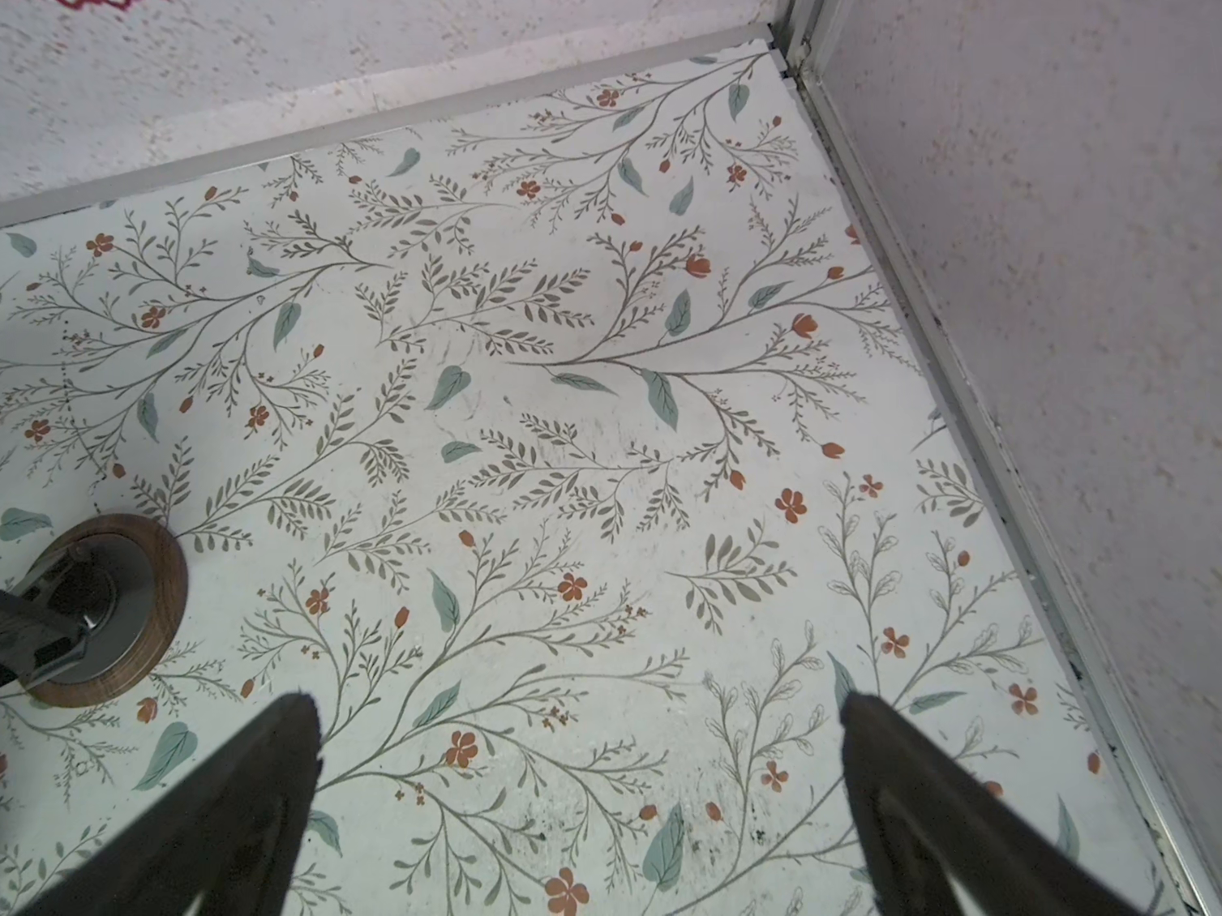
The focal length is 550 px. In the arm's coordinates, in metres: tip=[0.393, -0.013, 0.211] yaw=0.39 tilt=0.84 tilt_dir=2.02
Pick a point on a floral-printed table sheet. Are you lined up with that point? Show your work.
Floral-printed table sheet: pixel (498, 380)
Where the gripper would land if lowered vertically: (602, 670)
Error right in the image ≈ -0.060 m
Error up in the image ≈ 0.152 m
Image right, in the arm's axes = (cos(yaw), sin(yaw)) = (cos(0.39), sin(0.39)) = (0.925, 0.380)
Image up, in the arm's axes = (-sin(yaw), cos(yaw)) = (-0.380, 0.925)
Move = error right × image right + error up × image up = -0.060 × (0.925, 0.380) + 0.152 × (-0.380, 0.925) = (-0.113, 0.118) m
New position = tip + move = (0.393, -0.013) + (-0.113, 0.118) = (0.280, 0.105) m
Length of the move = √((-0.113)² + 0.118²) = 0.163 m
Lined up (within 0.02 m)? 0.163 ≥ 0.02, so no
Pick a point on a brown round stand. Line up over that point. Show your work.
Brown round stand: pixel (125, 593)
Where the gripper would land if lowered vertically: (602, 670)
Error right in the image ≈ -0.254 m
Error up in the image ≈ 0.037 m
Image right, in the arm's axes = (cos(yaw), sin(yaw)) = (cos(0.39), sin(0.39)) = (0.925, 0.380)
Image up, in the arm's axes = (-sin(yaw), cos(yaw)) = (-0.380, 0.925)
Move = error right × image right + error up × image up = -0.254 × (0.925, 0.380) + 0.037 × (-0.380, 0.925) = (-0.249, -0.062) m
New position = tip + move = (0.393, -0.013) + (-0.249, -0.062) = (0.144, -0.075) m
Length of the move = √((-0.249)² + (-0.062)²) = 0.257 m
Lined up already (within 0.02 m)? 0.257 ≥ 0.02, so no
